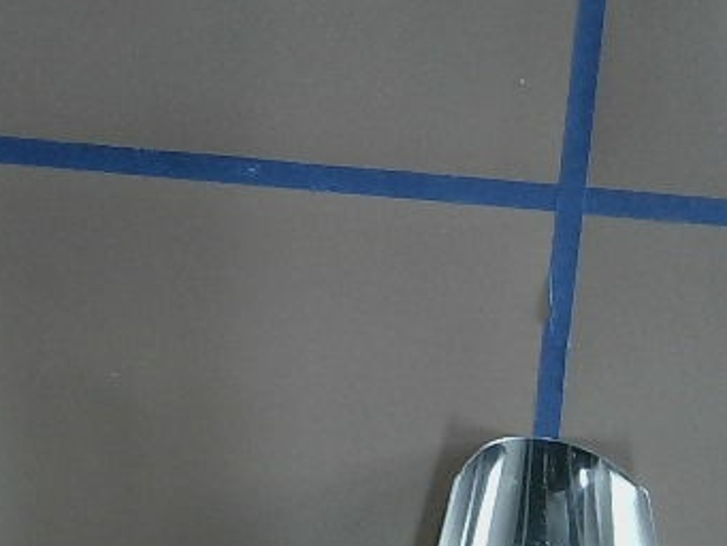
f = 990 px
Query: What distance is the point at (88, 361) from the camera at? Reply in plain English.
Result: 363 millimeters from the camera.
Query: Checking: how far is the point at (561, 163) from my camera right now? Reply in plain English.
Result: Estimated at 369 millimeters.
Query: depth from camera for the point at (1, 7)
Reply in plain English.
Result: Around 365 millimeters.
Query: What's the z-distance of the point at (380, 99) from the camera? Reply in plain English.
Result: It's 368 millimeters away.
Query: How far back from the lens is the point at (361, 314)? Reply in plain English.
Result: I'd say 366 millimeters.
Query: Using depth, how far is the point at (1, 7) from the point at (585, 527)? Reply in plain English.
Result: I'd say 284 millimeters.
